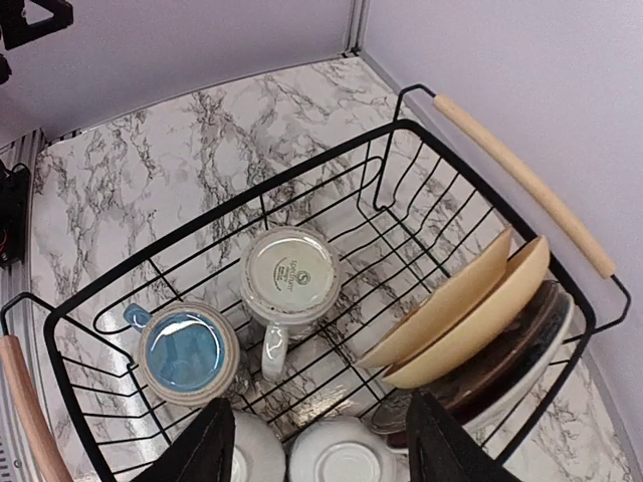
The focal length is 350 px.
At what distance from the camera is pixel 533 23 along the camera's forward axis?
0.325 m

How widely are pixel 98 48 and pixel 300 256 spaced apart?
1.881 feet

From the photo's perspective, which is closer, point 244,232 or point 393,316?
point 393,316

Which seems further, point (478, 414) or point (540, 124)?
point (540, 124)

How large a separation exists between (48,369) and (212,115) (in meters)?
0.478

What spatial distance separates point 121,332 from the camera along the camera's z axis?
0.373 metres

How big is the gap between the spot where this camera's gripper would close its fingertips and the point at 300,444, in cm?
24.0

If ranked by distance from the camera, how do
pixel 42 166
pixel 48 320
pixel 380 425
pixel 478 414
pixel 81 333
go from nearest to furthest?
1. pixel 478 414
2. pixel 48 320
3. pixel 380 425
4. pixel 81 333
5. pixel 42 166

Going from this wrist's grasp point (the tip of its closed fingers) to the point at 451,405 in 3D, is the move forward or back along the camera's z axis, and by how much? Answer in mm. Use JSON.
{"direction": "forward", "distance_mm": 101}

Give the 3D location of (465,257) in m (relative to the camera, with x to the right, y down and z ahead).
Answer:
(0.215, 0.027, 0.459)

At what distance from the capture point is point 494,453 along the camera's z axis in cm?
32.7

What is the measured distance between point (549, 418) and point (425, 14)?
2.159 feet

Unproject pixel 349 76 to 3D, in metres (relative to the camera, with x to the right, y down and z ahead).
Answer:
(0.071, -0.326, 0.645)

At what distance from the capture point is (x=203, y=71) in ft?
2.139

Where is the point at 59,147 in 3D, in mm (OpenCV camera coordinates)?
(-482, -174, 519)

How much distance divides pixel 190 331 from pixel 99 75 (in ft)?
1.901

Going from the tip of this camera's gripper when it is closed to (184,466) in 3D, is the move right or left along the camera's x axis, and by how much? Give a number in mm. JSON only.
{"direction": "left", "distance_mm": 29}

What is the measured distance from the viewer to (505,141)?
1.508 feet

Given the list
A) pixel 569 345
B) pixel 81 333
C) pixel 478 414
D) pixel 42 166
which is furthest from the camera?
pixel 42 166

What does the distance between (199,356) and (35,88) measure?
0.635m

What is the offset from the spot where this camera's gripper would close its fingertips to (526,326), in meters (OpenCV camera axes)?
(0.142, 0.009, 0.106)

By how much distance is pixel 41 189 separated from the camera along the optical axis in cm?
47.0

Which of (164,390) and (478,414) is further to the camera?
(164,390)

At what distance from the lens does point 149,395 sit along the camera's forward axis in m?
0.342

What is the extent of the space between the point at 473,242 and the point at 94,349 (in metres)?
0.538

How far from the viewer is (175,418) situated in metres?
0.333

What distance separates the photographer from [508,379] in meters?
0.181
